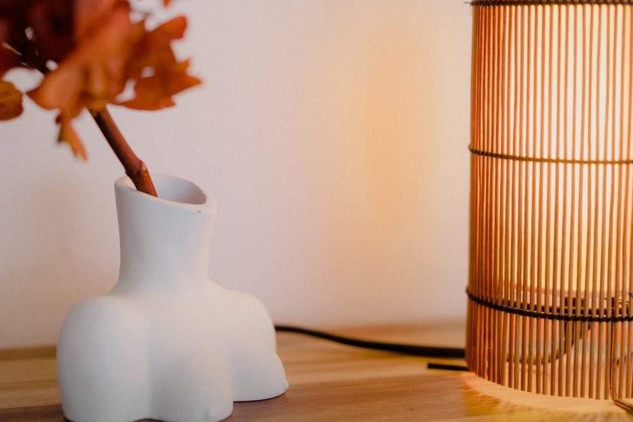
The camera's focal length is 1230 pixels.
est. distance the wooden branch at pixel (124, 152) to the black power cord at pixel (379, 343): 33.3 cm.
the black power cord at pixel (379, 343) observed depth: 104.9 cm.
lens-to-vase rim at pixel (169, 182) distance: 92.1 cm.
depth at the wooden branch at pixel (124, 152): 82.8 cm.
